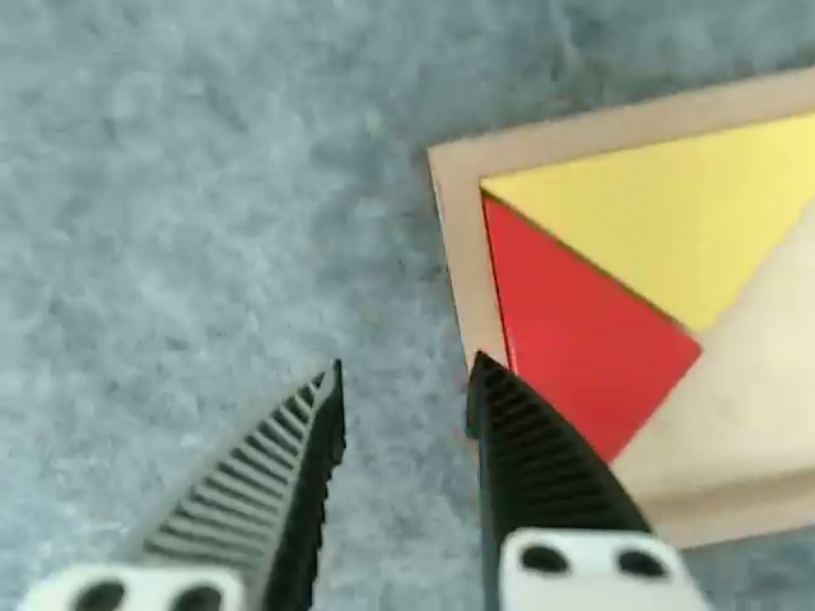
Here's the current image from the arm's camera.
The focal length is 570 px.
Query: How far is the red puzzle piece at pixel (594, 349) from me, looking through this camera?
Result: Roughly 14.7 cm from the viewpoint.
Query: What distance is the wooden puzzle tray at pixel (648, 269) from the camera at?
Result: The wooden puzzle tray at pixel (648, 269) sits about 14.2 cm away.
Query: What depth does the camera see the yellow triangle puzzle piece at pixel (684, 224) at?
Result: Around 14.1 cm.
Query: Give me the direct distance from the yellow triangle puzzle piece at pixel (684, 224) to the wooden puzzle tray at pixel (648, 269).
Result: I'd say 1.3 cm.
